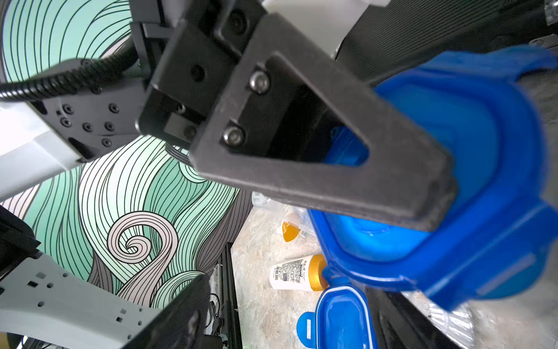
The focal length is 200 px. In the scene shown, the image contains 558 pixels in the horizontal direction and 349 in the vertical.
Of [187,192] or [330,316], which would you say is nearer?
[330,316]

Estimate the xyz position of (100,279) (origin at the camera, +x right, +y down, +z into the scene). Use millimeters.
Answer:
(-532, 290, 567)

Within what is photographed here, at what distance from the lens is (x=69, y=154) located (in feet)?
0.46

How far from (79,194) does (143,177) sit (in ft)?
0.48

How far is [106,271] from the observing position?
566 mm

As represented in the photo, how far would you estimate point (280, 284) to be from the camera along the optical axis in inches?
11.88

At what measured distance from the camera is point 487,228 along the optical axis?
4.8 cm

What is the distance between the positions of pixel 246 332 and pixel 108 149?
0.36 meters

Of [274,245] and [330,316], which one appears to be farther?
[274,245]

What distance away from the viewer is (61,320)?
233mm

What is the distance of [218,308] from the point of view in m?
0.48

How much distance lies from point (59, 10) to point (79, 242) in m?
0.51

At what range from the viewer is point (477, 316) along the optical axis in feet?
0.46

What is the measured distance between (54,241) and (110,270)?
148mm

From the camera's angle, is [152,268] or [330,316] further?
[152,268]

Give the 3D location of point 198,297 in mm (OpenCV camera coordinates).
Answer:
(-39, 53, 89)

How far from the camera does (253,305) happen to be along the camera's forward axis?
372 millimetres
